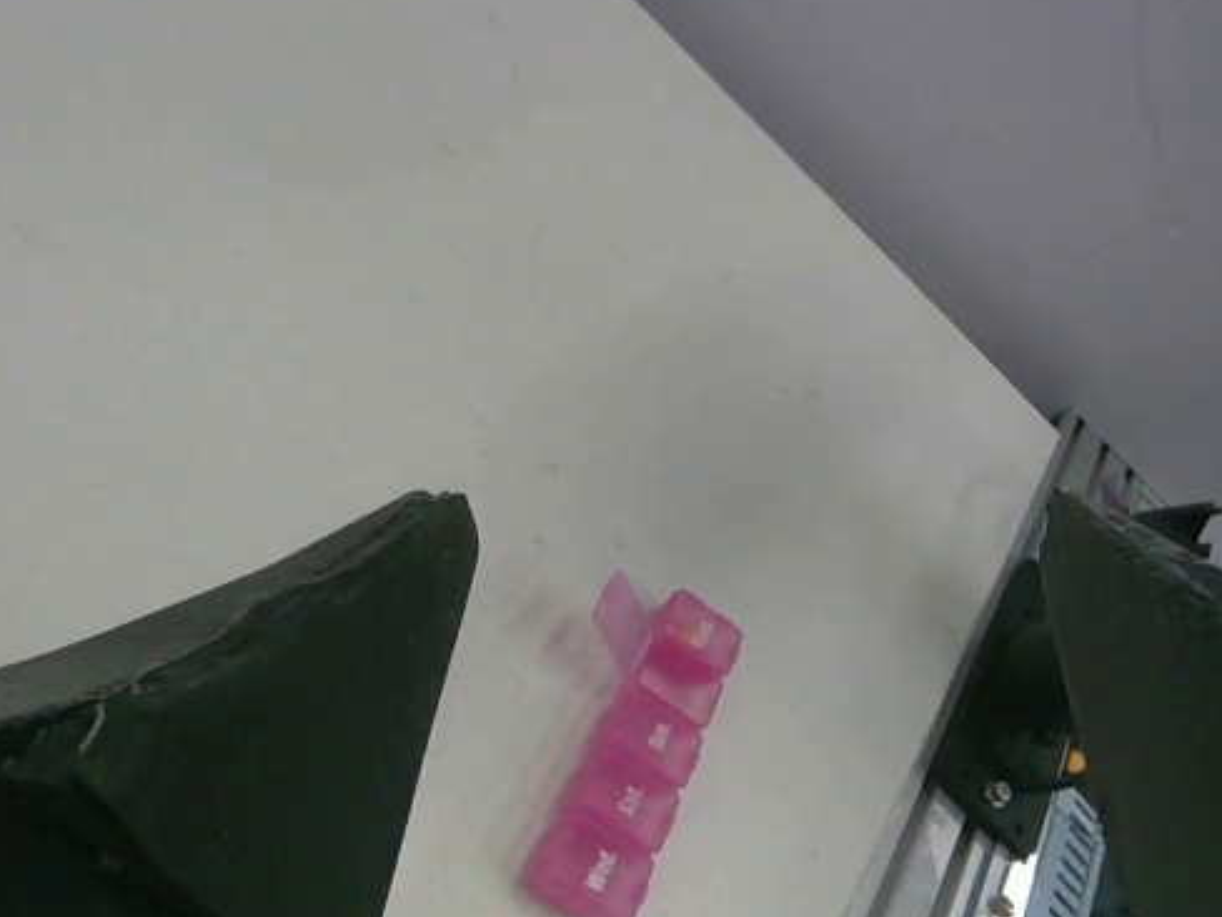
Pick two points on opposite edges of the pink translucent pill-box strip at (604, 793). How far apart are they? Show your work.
Real span ~ 13.8 cm
Edge pixels: (560, 911), (681, 593)
Span in the image = sqrt((681 - 560)**2 + (911 - 593)**2) = 340 px
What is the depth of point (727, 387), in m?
0.580
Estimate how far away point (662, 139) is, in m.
0.687
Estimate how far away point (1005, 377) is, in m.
0.828
